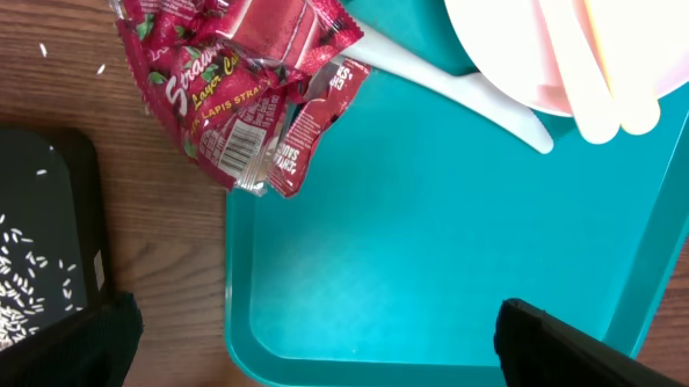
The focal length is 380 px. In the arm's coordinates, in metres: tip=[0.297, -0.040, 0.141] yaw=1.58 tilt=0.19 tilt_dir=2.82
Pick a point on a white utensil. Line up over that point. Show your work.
White utensil: at (587, 90)
Spot straight below the gripper: (303, 176)
Gap right in the image: about 0.152 m
Gap up in the image: about 0.051 m
Image right, in the arm's axes = (cos(yaw), sin(yaw)) = (cos(1.58), sin(1.58)) = (-0.009, 1.000)
Image up, in the arm's axes = (-sin(yaw), cos(yaw)) = (-1.000, -0.009)
Move = gap right * image right + gap up * image up = 0.152 * (-0.009, 1.000) + 0.051 * (-1.000, -0.009) = (-0.052, 0.152) m
New position = tip + move = (0.297, -0.040) + (-0.052, 0.152) = (0.245, 0.112) m
Length of the move = sqrt((-0.052)^2 + 0.152^2) = 0.161 m
Lined up already (within 0.02 m)? 0.161 >= 0.02, so no
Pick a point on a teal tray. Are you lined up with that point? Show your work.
Teal tray: at (440, 223)
Spot straight below the gripper: (303, 176)
Gap right in the image: about 0.092 m
Gap up in the image: about -0.037 m
Image right, in the arm's axes = (cos(yaw), sin(yaw)) = (cos(1.58), sin(1.58)) = (-0.009, 1.000)
Image up, in the arm's axes = (-sin(yaw), cos(yaw)) = (-1.000, -0.009)
Move = gap right * image right + gap up * image up = 0.092 * (-0.009, 1.000) + (-0.037) * (-1.000, -0.009) = (0.036, 0.092) m
New position = tip + move = (0.297, -0.040) + (0.036, 0.092) = (0.333, 0.052) m
Length of the move = sqrt(0.036^2 + 0.092^2) = 0.099 m
Lined up (within 0.02 m)? 0.099 >= 0.02, so no
